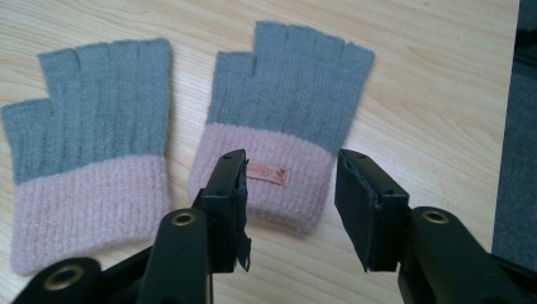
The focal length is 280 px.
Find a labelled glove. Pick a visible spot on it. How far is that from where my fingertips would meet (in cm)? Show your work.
Where the fingertips would meet: at (289, 167), depth ≈ 11.2 cm
Labelled glove: at (285, 120), depth ≈ 18.5 cm
Ahead = object depth - fingertip depth = 18.5 - 11.2 = 7.3 cm
Right of the fingertips ≈ 0.3 cm
Down from the fingertips ≈ -2.7 cm
Distance = sqrt(ahead^2 + right^2 + down^2) = sqrt(7.3^2 + 0.3^2 + (-2.7)^2) = 7.8 cm
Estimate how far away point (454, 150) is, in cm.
18.9
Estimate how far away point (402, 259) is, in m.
0.071
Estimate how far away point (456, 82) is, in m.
0.210
